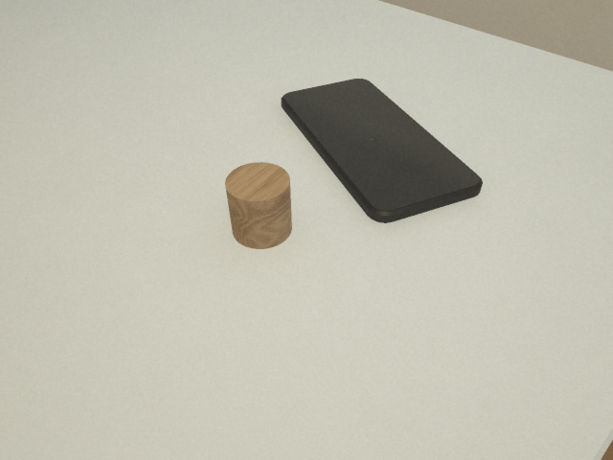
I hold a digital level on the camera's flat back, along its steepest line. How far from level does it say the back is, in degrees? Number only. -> 48
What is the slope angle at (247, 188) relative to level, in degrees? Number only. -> 0
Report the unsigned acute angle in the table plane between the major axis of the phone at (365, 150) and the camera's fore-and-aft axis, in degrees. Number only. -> 22
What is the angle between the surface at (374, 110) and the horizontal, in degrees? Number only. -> 0
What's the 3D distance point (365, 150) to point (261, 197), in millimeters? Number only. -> 95
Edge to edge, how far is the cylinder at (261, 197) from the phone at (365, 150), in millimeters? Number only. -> 39
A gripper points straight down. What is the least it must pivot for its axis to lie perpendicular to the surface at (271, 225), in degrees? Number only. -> 90
